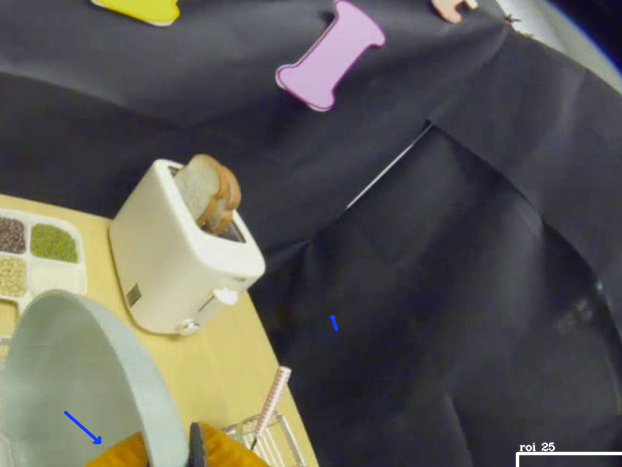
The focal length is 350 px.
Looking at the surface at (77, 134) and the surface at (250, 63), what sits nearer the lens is the surface at (77, 134).
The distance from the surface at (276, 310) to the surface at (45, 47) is 0.990 m.
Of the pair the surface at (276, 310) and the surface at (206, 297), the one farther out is the surface at (276, 310).
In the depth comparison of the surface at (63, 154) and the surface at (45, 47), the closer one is the surface at (45, 47).
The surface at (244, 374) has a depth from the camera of 0.528 m.
